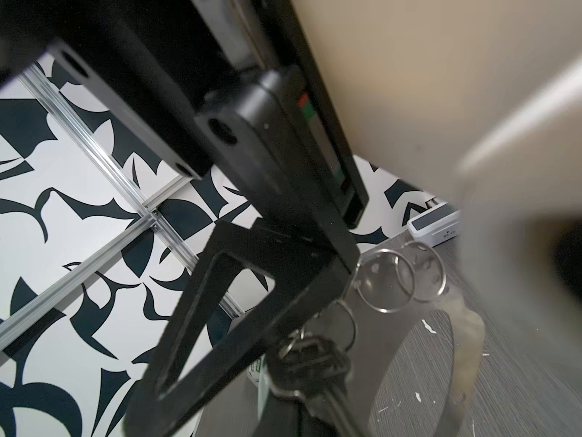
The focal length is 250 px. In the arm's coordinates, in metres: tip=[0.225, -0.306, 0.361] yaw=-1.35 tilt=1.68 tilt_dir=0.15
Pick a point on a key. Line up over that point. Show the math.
Key: at (312, 368)
Going straight down, the gripper lands at: (294, 354)
Error right in the picture ≈ 0.011 m
Error up in the picture ≈ -0.016 m
Picture right, in the arm's axes = (cos(yaw), sin(yaw)) = (cos(-1.35), sin(-1.35)) = (0.219, -0.976)
Picture up, in the arm's axes = (-sin(yaw), cos(yaw)) = (0.976, 0.219)
Move = error right × picture right + error up × picture up = 0.011 × (0.219, -0.976) + (-0.016) × (0.976, 0.219) = (-0.013, -0.014) m
Target = tip + move = (0.225, -0.306) + (-0.013, -0.014) = (0.212, -0.320) m
Length of the move = √((-0.013)² + (-0.014)²) = 0.019 m
Lined up before moving (within 0.02 m)? 0.019 < 0.02, so yes
